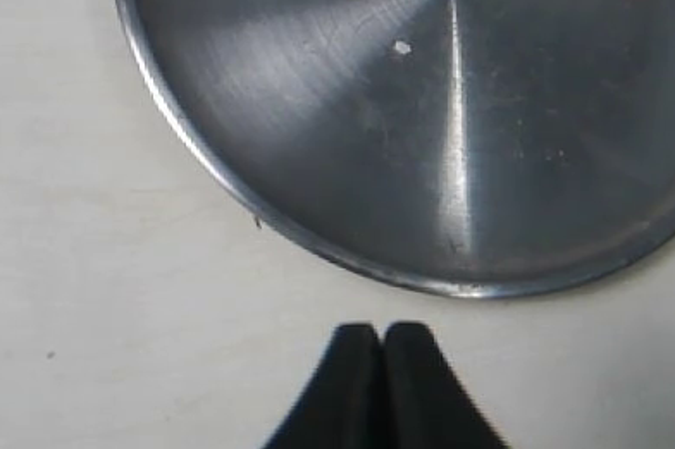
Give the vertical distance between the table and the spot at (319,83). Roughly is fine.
About 0 centimetres.
